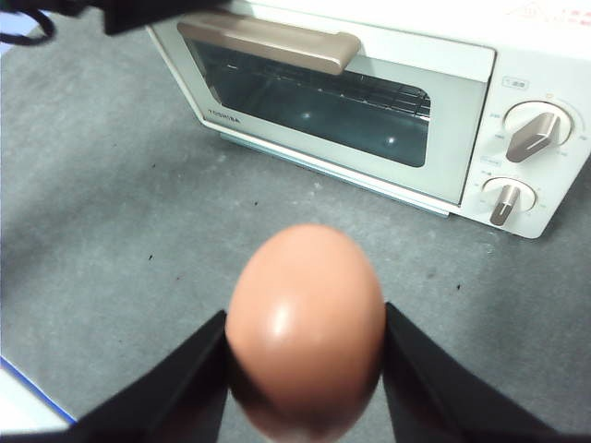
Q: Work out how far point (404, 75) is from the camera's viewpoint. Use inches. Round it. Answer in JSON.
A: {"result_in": 11}
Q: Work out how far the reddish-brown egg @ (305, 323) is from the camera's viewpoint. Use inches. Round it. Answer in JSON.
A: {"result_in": 4}
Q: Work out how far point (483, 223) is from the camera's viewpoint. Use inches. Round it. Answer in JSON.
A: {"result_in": 15}
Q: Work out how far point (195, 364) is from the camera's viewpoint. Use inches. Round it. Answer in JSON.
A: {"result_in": 3}
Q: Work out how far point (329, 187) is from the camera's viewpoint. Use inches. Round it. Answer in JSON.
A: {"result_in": 17}
